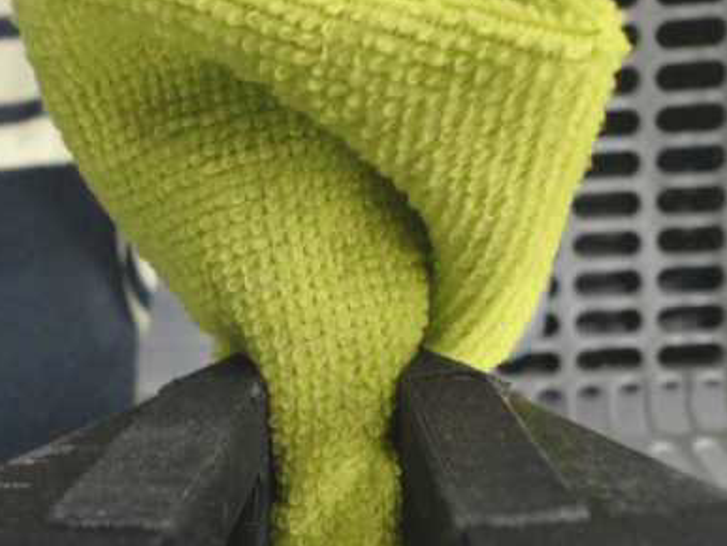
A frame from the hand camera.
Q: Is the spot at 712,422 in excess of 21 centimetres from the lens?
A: Yes.
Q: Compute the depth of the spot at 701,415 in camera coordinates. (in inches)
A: 15.8 inches.
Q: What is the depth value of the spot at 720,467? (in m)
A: 0.380 metres.
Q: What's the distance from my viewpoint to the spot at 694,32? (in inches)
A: 15.4 inches.
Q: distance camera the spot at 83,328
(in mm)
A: 329 millimetres.
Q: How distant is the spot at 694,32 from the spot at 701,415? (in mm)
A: 126 millimetres.
